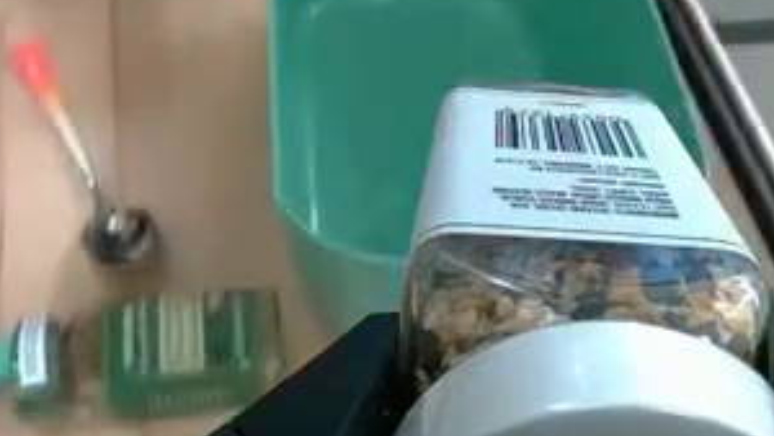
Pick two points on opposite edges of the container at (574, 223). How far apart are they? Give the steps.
Real size: about 3.8 cm
Edges: (413, 241), (724, 214)
Size in pixels = sqrt((724 - 413)^2 + (241 - 214)^2) = 312 px
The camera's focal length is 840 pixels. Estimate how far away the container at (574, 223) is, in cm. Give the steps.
Depth = focal length * real size / size in pixels = 840 * 3.8 / 312 = 10.2 cm
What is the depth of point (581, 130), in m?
0.129
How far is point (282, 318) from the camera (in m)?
0.412
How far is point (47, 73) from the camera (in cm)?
46.0
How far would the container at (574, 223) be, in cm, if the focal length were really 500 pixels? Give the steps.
Depth = focal length * real size / size in pixels = 500 * 3.8 / 312 = 6.1 cm
